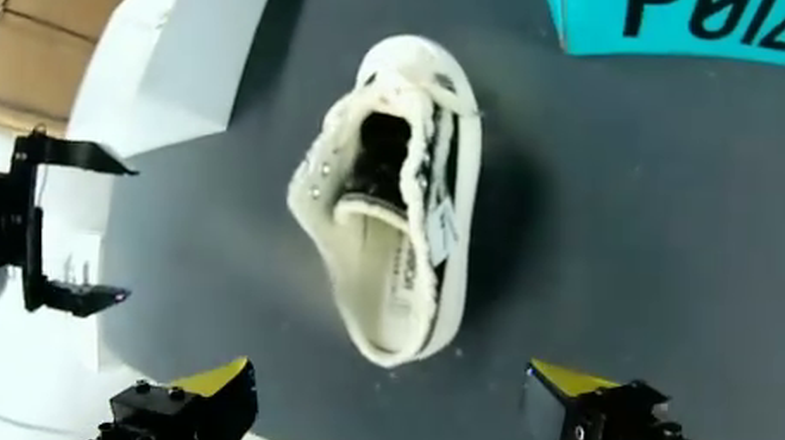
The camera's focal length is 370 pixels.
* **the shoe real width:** 12.9 cm
